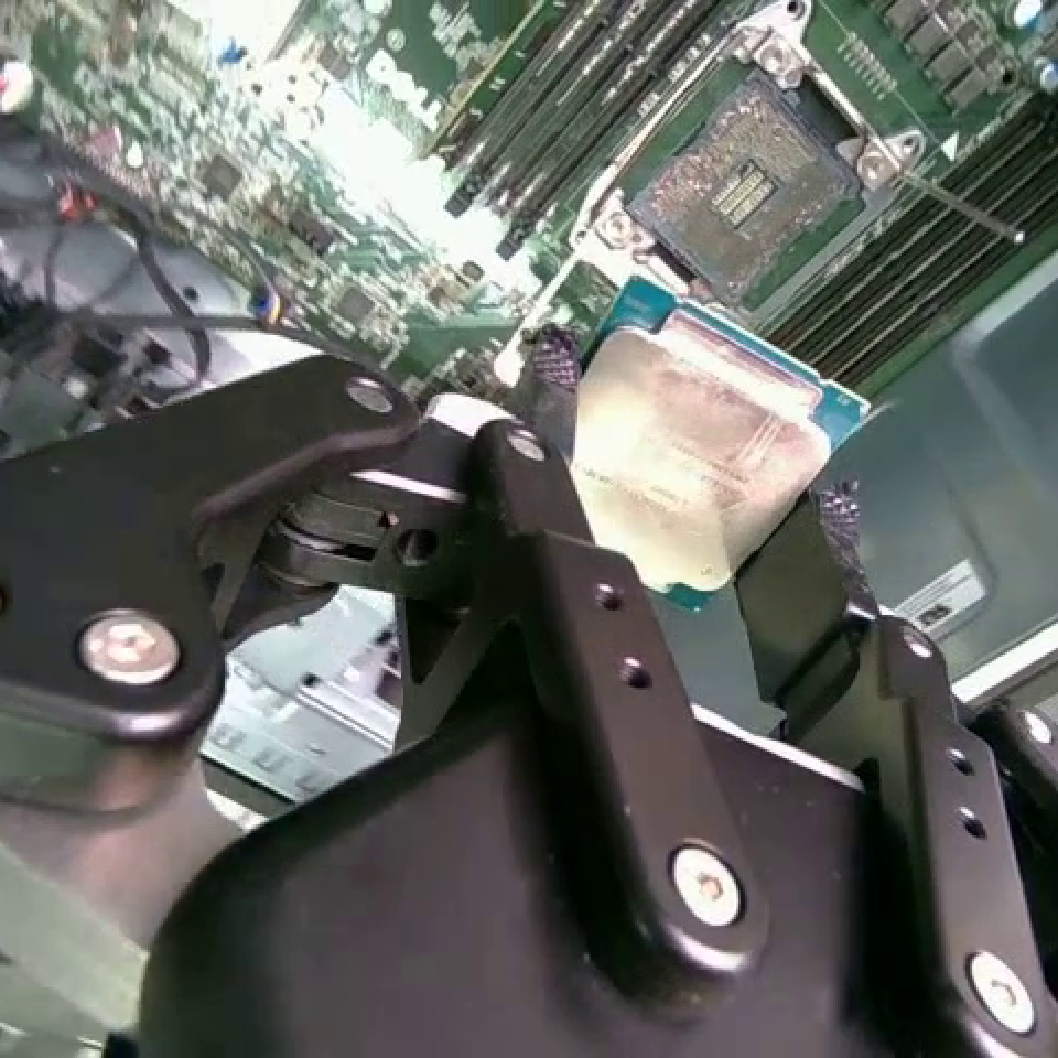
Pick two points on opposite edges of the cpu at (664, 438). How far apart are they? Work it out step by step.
Physical span ≈ 4.1 cm
Endpoints: (579, 388), (788, 511)
Span in the image = √((788 - 579)² + (511 - 388)²) = 243 px
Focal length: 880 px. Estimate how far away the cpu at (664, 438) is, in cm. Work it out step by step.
Depth = focal length × physical span / span in the image = 880 × 4.1 / 243 = 14.8 cm
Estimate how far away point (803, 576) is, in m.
0.140
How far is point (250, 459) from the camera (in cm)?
8.5
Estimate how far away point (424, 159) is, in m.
0.284
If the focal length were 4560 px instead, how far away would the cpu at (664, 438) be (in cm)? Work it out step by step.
Depth = focal length × physical span / span in the image = 4560 × 4.1 / 243 = 76.9 cm
